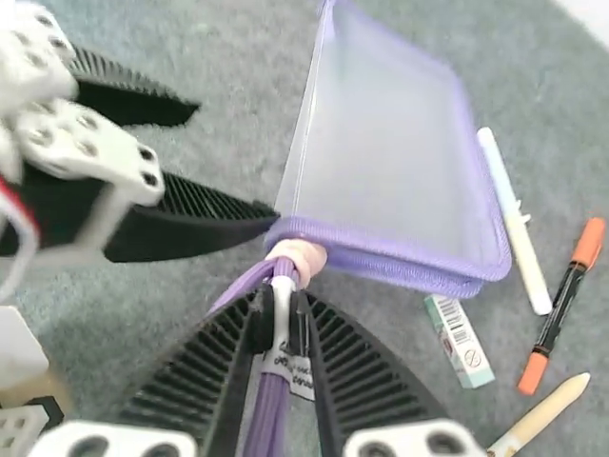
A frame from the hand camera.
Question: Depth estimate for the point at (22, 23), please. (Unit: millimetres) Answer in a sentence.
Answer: That's 122 millimetres.

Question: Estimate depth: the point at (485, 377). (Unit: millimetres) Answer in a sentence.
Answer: The point at (485, 377) sits about 256 millimetres away.

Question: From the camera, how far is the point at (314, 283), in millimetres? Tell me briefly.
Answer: Somewhere near 279 millimetres.

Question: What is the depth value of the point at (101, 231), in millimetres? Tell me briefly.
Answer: Roughly 128 millimetres from the viewpoint.

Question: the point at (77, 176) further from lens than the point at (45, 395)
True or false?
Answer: false

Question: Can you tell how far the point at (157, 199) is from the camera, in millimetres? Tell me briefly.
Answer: 128 millimetres or so.

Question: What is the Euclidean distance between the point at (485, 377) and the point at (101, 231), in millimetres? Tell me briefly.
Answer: 226 millimetres

